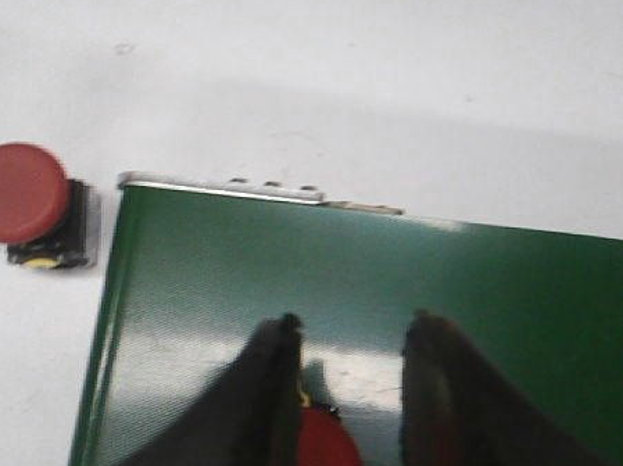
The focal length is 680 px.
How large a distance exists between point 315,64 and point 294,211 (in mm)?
118

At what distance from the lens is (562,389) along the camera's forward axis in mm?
258

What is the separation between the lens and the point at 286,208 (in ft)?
0.871

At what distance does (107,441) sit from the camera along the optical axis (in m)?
0.246

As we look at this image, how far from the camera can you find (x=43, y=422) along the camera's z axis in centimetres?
31.0

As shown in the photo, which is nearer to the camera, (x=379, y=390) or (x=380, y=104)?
(x=379, y=390)

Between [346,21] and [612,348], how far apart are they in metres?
0.210

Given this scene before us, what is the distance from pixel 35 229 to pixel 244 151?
0.113 m

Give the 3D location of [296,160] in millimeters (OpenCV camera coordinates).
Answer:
(-8, -36, 340)

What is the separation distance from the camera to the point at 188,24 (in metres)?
0.352

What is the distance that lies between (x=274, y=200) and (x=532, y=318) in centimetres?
11.1

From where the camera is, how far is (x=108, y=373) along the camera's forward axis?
9.87 inches

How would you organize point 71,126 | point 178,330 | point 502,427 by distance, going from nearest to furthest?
point 502,427, point 178,330, point 71,126

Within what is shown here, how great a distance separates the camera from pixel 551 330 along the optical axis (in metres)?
0.262

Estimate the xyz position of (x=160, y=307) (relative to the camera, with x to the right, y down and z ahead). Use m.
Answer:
(-0.055, 0.027, 0.256)

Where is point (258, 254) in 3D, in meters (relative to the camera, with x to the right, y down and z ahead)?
(-0.020, 0.008, 0.262)

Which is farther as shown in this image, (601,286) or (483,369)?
(601,286)

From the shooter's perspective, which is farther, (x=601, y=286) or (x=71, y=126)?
(x=71, y=126)

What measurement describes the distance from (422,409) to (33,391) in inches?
9.81

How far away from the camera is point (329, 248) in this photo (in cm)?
26.4

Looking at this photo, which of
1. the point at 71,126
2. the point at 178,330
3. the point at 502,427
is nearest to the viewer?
the point at 502,427

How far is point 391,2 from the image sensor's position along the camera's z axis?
0.363 m

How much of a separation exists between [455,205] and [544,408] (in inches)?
4.56
